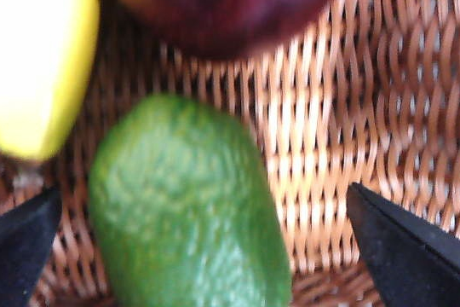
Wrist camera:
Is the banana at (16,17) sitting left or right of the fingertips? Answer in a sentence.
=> For the banana at (16,17), it's left.
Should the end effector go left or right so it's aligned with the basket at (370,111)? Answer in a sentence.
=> That's right.
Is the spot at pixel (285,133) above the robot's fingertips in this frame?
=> Yes.
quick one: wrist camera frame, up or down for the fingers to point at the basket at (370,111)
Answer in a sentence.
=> Move up in the image.
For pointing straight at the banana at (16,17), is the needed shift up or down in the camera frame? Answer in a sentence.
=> The answer is up.
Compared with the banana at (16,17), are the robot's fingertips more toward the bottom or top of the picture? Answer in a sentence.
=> The robot's fingertips are closer to the bottom edge than the banana at (16,17).
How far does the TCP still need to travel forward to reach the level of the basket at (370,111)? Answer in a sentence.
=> I'd say 3.7 cm.
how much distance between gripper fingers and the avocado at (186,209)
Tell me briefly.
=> Around 2.7 cm to the avocado at (186,209).
